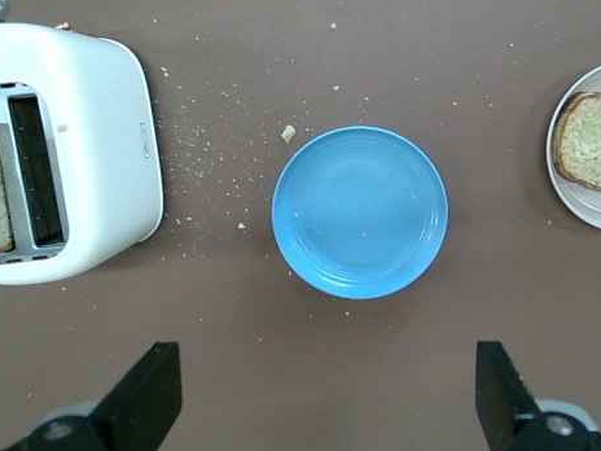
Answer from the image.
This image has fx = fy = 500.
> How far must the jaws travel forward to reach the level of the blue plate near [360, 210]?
419 millimetres.
